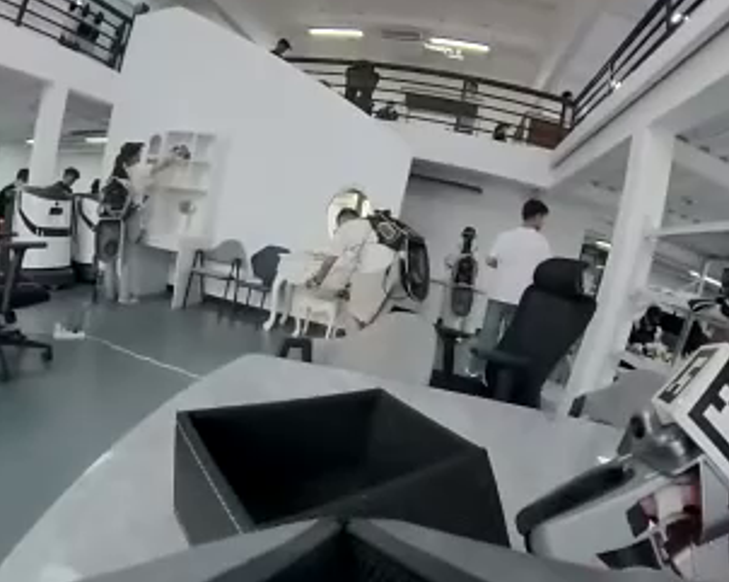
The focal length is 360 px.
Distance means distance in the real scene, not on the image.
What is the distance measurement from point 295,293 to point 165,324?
1.30 meters

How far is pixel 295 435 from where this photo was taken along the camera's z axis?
0.939 feet

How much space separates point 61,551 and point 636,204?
315.0 cm

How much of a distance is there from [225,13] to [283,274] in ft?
18.96

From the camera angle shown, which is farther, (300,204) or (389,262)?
(300,204)

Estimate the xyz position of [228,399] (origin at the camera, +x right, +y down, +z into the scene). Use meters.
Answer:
(-0.178, 0.140, 0.440)

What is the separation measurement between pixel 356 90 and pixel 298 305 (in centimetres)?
364.9

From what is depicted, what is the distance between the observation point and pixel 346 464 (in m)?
0.33

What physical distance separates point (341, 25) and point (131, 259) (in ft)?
23.07

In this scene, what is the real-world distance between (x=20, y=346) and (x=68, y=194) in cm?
232.8

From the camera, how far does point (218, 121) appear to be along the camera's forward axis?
12.278ft

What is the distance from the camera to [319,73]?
555.7 cm

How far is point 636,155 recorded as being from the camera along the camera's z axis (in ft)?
7.75

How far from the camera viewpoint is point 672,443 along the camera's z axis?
186mm

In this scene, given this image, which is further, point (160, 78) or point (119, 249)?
point (160, 78)

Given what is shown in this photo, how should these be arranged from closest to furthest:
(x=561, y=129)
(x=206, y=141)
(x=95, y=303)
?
(x=95, y=303), (x=206, y=141), (x=561, y=129)

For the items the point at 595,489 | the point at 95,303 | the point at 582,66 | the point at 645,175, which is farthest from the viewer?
the point at 582,66

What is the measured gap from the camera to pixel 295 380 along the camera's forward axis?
22.30 inches

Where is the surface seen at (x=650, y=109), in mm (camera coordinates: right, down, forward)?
(2053, -1356, 2177)

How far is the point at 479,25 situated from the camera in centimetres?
644.5

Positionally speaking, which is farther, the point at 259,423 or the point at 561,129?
the point at 561,129

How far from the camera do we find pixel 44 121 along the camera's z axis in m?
3.17

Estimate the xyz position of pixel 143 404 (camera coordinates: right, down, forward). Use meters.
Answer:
(-1.121, 0.556, 1.598)
